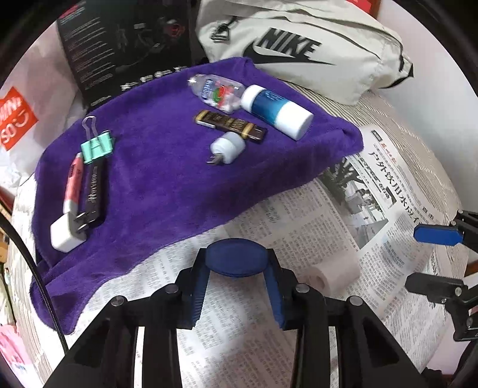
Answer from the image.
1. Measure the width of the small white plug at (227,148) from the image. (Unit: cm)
2.5 cm.
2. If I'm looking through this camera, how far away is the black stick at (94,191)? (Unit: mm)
139 mm.
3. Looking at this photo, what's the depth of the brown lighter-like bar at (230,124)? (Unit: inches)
7.0 in.
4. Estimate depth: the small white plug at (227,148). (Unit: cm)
15.1 cm.
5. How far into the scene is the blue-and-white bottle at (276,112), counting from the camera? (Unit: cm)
16.6 cm.
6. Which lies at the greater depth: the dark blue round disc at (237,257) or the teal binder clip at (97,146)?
The teal binder clip.
